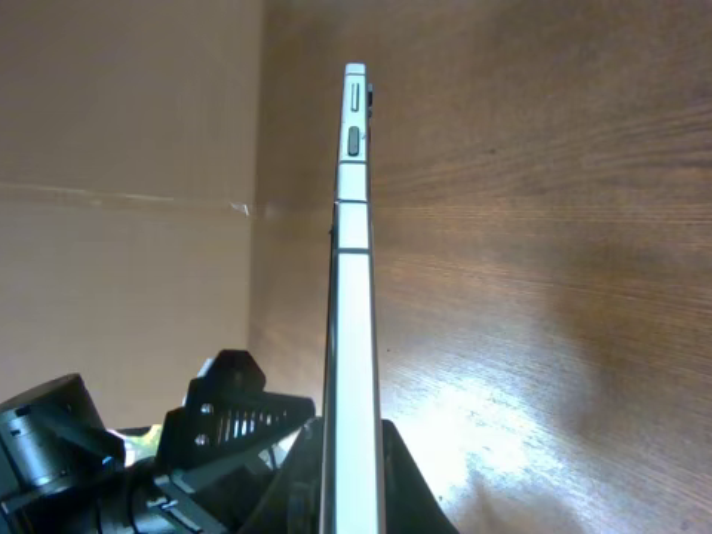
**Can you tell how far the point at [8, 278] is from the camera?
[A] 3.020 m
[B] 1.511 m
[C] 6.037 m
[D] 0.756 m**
D

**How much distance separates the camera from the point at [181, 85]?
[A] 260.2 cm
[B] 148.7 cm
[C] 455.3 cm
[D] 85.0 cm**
D

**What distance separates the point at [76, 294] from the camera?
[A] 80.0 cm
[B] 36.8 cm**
A

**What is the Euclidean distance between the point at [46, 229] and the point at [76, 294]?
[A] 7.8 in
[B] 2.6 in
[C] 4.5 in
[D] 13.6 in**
C

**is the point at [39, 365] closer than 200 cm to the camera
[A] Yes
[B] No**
A

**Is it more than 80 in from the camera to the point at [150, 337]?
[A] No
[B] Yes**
A

